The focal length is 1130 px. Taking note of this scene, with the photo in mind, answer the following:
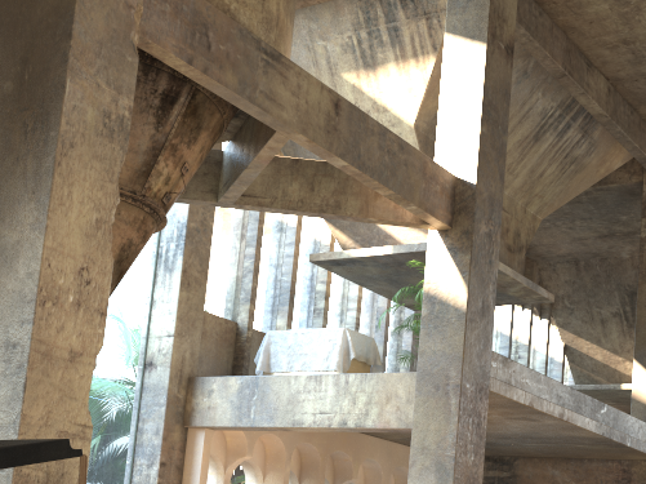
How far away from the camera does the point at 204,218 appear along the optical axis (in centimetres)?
1667

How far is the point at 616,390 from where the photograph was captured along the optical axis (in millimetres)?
25817

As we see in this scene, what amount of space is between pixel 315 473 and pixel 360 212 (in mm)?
5927

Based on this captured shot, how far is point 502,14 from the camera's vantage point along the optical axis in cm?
1467

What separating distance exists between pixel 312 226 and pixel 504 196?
130ft

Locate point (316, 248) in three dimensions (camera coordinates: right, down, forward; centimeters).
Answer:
(-11, 12, 1925)

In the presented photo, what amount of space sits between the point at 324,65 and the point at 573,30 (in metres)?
3.55

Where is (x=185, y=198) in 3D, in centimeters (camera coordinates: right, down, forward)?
(-164, -51, 1363)

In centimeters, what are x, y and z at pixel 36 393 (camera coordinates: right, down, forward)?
(-183, 96, 713)

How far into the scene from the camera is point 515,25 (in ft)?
49.1

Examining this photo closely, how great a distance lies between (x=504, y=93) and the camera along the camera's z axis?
14580mm

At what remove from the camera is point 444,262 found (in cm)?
1371

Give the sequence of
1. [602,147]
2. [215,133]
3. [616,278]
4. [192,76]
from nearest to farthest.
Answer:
1. [192,76]
2. [215,133]
3. [602,147]
4. [616,278]

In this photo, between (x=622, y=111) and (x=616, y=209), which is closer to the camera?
(x=622, y=111)

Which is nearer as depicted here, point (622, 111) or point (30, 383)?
point (30, 383)

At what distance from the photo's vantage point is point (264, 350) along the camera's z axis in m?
16.1

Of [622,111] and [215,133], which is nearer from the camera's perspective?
[215,133]

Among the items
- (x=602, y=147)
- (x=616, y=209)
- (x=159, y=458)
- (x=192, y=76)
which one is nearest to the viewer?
(x=192, y=76)

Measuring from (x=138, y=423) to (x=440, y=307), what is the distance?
16.2 feet

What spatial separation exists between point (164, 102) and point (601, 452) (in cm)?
1079

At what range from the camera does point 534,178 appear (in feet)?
62.5

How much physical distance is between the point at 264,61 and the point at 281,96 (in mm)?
376

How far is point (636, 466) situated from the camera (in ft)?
62.3
